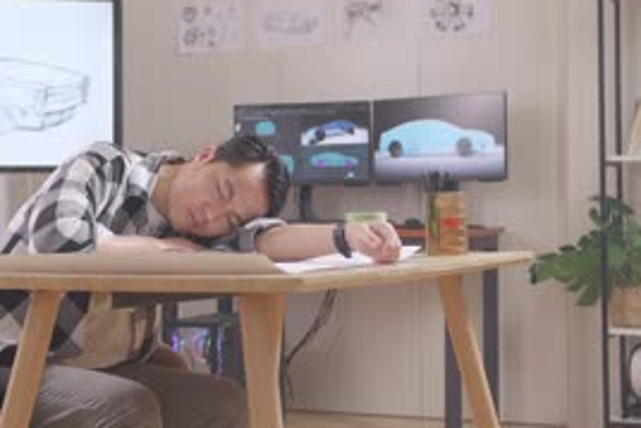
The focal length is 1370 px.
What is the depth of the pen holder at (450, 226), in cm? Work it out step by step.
Opposite edges: (446, 190), (446, 255)
True size: about 11.9 cm
Apparent size = 255 - 190 = 65 px
Depth = focal length * true size / apparent size = 1370 * 11.9 / 65 = 250.8 cm
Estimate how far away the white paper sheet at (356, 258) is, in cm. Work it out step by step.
Opposite edges: (277, 268), (419, 252)
True size: about 22.5 cm
Apparent size = sqrt((419 - 277)^2 + (268 - 252)^2) = 143 px
Depth = focal length * true size / apparent size = 1370 * 22.5 / 143 = 215.6 cm
